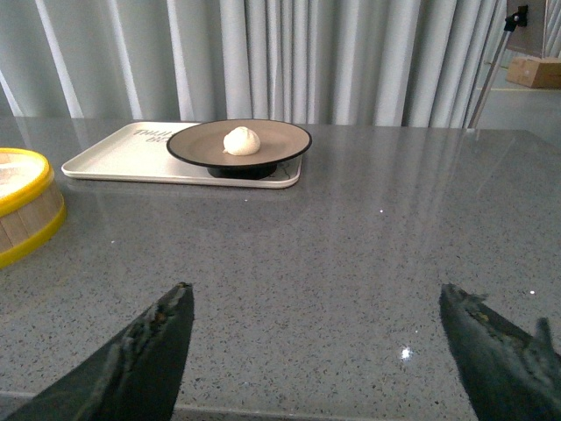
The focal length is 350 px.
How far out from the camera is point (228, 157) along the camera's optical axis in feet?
1.81

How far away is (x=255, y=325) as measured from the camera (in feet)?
0.96

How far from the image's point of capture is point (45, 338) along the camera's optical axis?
0.926 ft

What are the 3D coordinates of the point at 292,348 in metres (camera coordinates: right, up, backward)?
(0.009, -0.105, -0.274)

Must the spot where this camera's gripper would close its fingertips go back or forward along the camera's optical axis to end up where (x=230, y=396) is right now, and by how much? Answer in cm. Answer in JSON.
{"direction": "forward", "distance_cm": 13.9}

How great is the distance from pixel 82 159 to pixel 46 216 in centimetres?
22.1

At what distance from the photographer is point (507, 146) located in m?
0.67

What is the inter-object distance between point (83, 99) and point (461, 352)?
0.94 m

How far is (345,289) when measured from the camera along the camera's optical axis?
1.086ft

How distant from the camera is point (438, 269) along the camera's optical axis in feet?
1.17

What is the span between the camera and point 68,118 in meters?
0.83

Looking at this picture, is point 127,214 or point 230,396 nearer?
point 230,396

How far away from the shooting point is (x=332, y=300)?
31.9 cm

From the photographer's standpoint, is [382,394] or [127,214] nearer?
[382,394]

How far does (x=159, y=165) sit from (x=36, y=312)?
32.3 cm

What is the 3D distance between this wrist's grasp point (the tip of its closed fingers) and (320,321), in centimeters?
21.0

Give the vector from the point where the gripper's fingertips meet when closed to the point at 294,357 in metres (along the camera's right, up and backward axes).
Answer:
(0.002, -0.087, -0.166)

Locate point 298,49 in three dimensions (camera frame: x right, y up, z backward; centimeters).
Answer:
(3.6, 34.0, -71.5)

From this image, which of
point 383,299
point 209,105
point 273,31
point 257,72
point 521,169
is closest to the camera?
point 383,299

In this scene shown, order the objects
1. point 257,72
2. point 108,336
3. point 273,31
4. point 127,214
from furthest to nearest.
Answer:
point 257,72, point 273,31, point 127,214, point 108,336

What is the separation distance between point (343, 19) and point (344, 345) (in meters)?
0.67

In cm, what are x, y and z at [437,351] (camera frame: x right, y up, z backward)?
(12.2, -10.7, -27.1)

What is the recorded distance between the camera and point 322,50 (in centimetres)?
72.7

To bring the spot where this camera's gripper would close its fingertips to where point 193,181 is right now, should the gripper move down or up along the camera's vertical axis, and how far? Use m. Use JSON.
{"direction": "up", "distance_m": 0.072}

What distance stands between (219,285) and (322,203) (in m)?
0.20

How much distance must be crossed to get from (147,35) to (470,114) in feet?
2.40
